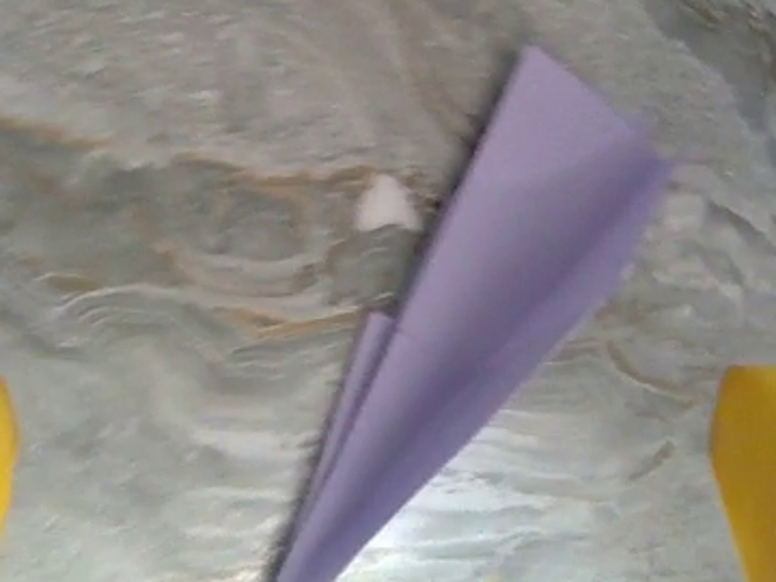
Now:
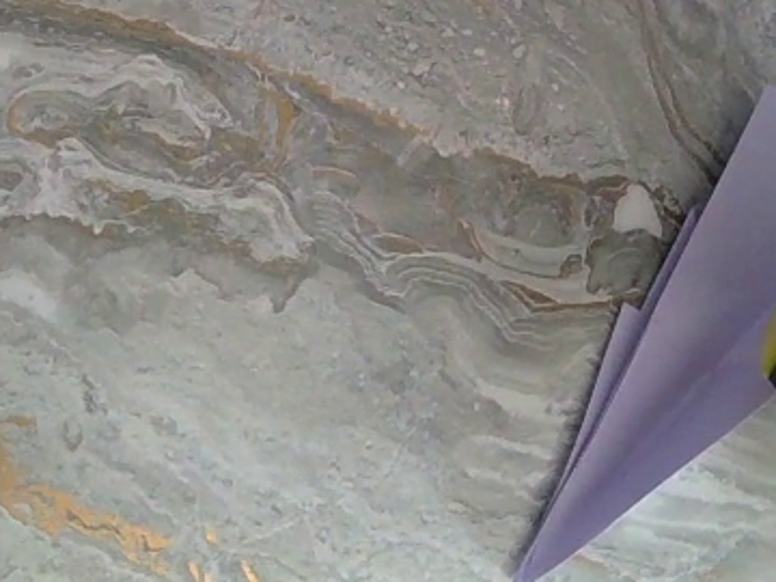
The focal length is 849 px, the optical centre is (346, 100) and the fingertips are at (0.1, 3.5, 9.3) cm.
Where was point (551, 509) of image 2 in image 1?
[290, 555]
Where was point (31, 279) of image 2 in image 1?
out of view
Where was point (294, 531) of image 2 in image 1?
out of view
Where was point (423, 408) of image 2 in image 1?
[119, 471]
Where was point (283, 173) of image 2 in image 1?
out of view
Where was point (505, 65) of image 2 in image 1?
[209, 51]
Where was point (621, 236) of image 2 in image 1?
[368, 235]
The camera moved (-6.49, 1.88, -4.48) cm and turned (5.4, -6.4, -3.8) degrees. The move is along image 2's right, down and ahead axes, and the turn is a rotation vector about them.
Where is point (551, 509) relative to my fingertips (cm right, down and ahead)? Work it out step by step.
In image 1: (290, 555)
Lens distortion: small
Corrected for the turn = (290, 555) rotated by (-5.4, 6.4, 3.8) degrees = (350, 660)
Disparity in x = 350 − 551 = -201 px
Pixels from centre = 350 − 346 = 4 px
Depth = (focal length × move right − pixels from centre × move ahead) ÷ disparity = (849 × (-6.49) − 4 × (-4.48)) ÷ (-201) = (-5510.01 − (-17.92)) ÷ (-201) = -5492.09 ÷ (-201) = 27.3 cm
Right of the camera = (x − centre x) × depth ÷ focal length = (551 − 346) × 27.3 ÷ 849 = 6.6 cm
Down from the camera = (y − centre y) × depth ÷ focal length = (509 − 100) × 27.3 ÷ 849 = 13.2 cm
From the fingertips = (right, down, depth) − fingertips = (6.6, 13.2, 27.3) − (0.1, 3.5, 9.3) = (6.5, 9.7, 18.0) cm
Is that point where the fingertips would close? no
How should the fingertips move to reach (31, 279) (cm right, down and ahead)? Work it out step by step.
In image 1: out of view, so can't triangulate
Depth by eye ≈ 21.9 cm
Right of the camera = (x − centre x) × depth ÷ focal length = (31 − 346) × 21.9 ÷ 849 = -8.1 cm
Down from the camera = (y − centre y) × depth ÷ focal length = (279 − 100) × 21.9 ÷ 849 = 4.6 cm
From the fingertips = (right, down, depth) − fingertips = (-8.1, 4.6, 21.9) − (0.1, 3.5, 9.3) = (-8.2, 1.1, 12.6) cm
Is that point where the fingertips would close? no
